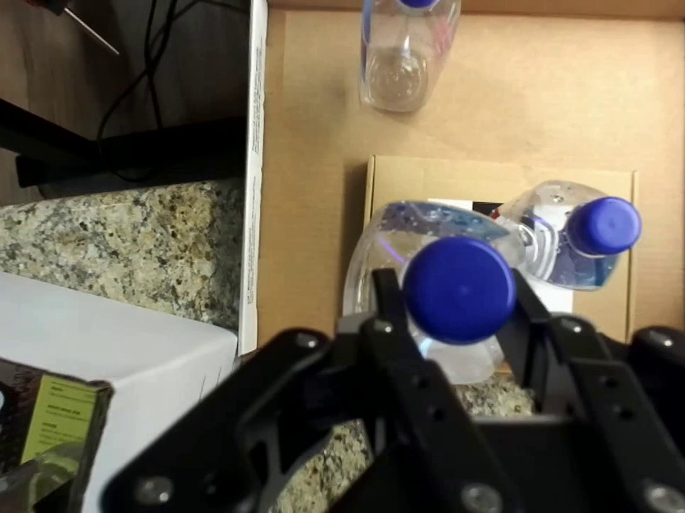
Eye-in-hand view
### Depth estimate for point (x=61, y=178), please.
Roughly 49.9 inches.

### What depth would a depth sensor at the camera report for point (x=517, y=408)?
Roughly 18.4 inches.

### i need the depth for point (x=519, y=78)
It's about 18.6 inches away.

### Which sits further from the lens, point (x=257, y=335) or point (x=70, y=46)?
Point (x=70, y=46) is more distant.

